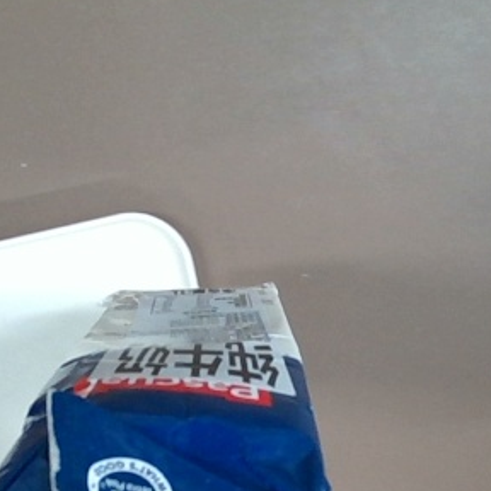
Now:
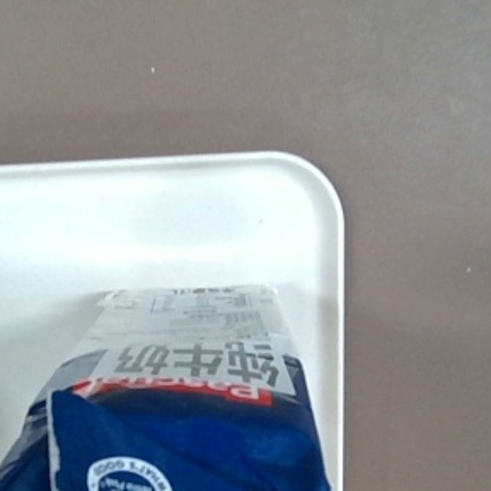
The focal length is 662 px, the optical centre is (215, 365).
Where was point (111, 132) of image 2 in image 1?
[2, 218]
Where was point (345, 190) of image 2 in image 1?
[191, 232]
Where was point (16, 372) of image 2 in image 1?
out of view
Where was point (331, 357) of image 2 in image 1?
hidden
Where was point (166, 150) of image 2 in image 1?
[46, 225]
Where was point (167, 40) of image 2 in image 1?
[31, 142]
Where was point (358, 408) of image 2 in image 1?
hidden
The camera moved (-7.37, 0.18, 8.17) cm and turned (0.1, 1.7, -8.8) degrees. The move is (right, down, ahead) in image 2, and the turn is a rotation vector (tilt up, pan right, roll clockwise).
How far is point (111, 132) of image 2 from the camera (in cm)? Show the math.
Same point in image 1: (2, 218)
Lens distortion: small
Corrected for the turn = (2, 218) rotated by (-0.1, -1.7, 8.8) degrees = (6, 185)
Shift in x = 6 - 111 = -105 px
Pixels from centre = 6 - 215 = -209 px
Depth = (focal length × move right - pixels from centre × move ahead) / shift = (662 × (-7.37) - (-209) × 8.17) / (-105) = (-4878.94 - (-1707.53)) / (-105) = -3171.41 / (-105) = 30.2 cm
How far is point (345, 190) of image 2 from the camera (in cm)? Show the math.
Same point in image 1: (191, 232)
Lens distortion: small
Corrected for the turn = (191, 232) rotated by (-0.1, -1.7, 8.8) degrees = (192, 229)
Shift in x = 192 - 345 = -153 px
Pixels from centre = 192 - 215 = -23 px
Depth = (focal length × move right - pixels from centre × move ahead) / shift = (662 × (-7.37) - (-23) × 8.17) / (-153) = (-4878.94 - (-187.91)) / (-153) = -4691.03 / (-153) = 30.7 cm
